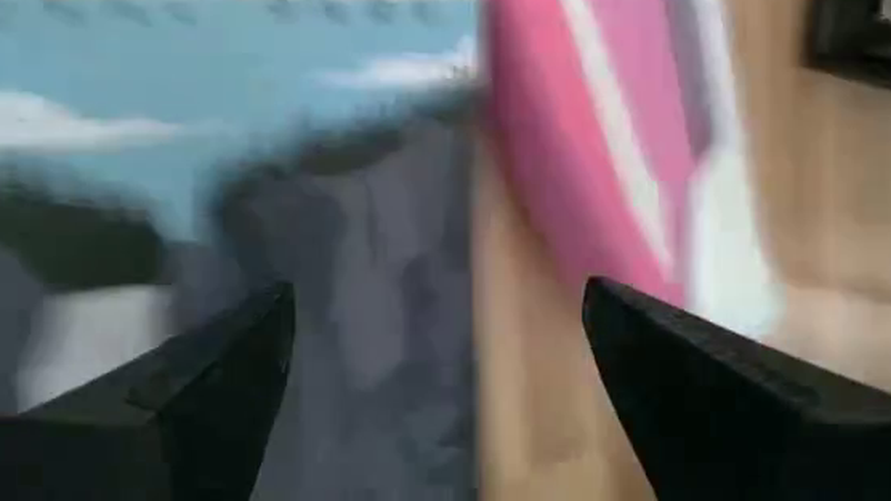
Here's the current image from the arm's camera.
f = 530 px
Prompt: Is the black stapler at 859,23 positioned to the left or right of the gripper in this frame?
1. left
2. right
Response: 2.

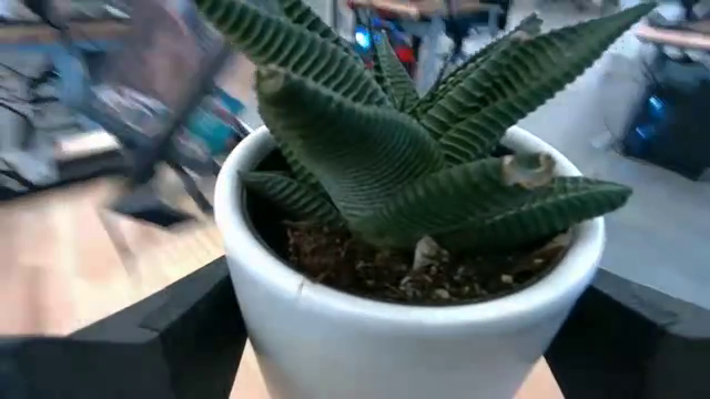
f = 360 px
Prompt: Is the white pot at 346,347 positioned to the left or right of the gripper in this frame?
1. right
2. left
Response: 2.

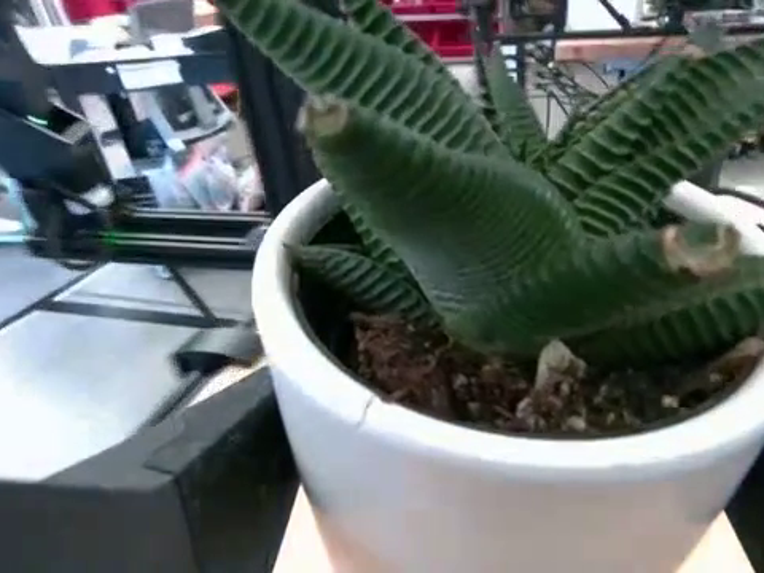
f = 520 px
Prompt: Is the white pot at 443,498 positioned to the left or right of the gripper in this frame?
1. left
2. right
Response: 1.

